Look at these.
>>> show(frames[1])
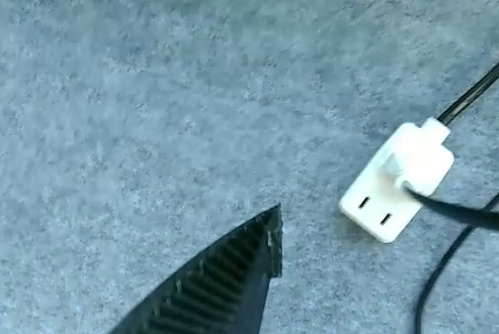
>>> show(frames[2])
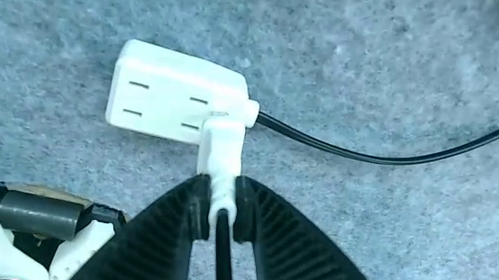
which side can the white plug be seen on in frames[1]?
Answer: right
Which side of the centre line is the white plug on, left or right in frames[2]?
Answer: left
